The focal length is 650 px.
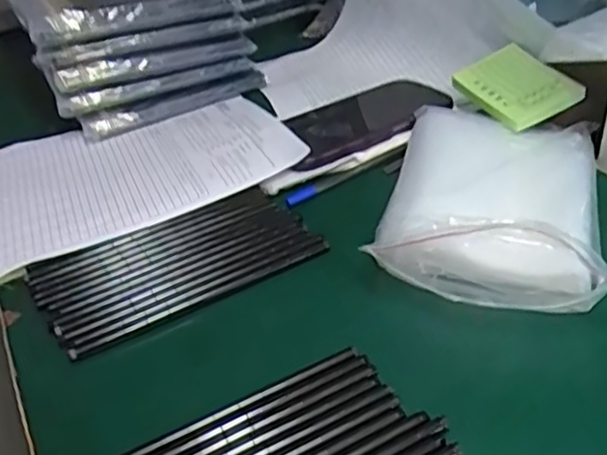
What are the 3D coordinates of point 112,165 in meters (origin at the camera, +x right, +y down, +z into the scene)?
(-0.192, -0.063, 0.668)

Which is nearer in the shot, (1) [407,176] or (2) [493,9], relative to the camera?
(1) [407,176]

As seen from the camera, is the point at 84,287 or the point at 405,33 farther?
the point at 405,33

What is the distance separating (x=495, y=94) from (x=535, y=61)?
0.156 feet

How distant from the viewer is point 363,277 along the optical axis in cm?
43.0

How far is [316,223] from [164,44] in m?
0.27

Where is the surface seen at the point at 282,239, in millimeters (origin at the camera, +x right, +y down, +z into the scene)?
(-15, 9, 461)

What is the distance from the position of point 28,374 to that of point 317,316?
17.9cm

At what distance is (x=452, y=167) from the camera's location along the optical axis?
18.44 inches

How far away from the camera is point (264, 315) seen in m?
0.43

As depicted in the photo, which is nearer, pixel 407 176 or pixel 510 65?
pixel 407 176

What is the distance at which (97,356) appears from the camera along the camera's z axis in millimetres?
395

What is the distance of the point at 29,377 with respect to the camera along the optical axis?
0.39 m

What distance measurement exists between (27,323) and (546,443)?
0.33 metres

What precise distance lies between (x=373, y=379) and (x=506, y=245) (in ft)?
0.37

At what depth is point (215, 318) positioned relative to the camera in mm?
422

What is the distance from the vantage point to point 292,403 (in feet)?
1.12

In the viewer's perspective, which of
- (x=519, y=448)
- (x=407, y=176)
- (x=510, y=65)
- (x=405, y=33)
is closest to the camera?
(x=519, y=448)

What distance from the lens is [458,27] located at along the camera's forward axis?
626 mm

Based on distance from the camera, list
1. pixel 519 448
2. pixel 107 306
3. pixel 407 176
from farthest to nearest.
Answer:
pixel 407 176
pixel 107 306
pixel 519 448

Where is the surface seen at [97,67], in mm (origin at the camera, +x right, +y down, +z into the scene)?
(-189, -147, 608)

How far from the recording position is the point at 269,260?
0.45m

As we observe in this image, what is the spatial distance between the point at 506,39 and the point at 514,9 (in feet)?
0.09
